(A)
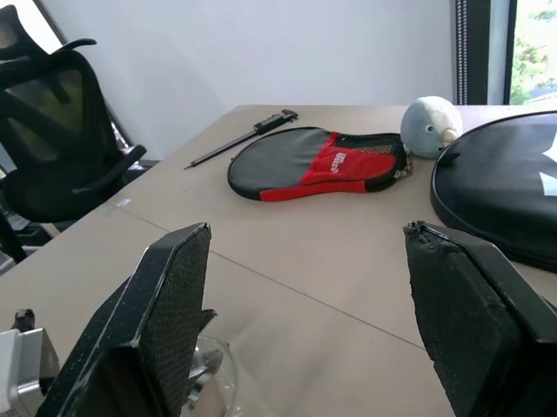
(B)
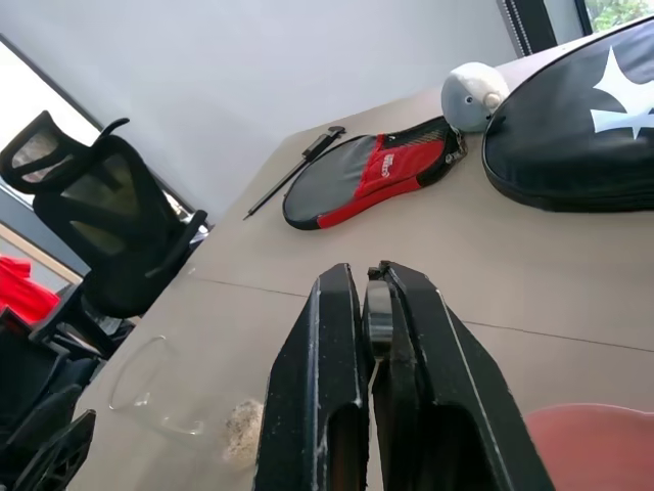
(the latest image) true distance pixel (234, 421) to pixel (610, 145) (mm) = 378
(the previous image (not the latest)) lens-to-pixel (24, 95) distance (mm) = 1039
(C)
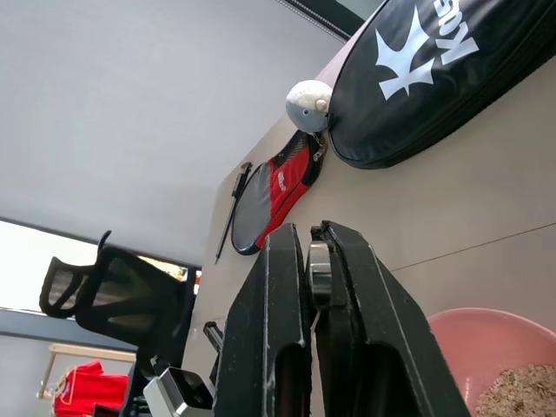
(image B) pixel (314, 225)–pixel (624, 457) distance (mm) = 404
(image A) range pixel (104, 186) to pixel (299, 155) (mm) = 604
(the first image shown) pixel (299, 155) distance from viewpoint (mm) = 514
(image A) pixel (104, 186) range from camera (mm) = 881
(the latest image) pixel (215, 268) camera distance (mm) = 782
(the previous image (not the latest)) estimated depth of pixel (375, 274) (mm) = 94
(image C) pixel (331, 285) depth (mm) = 66
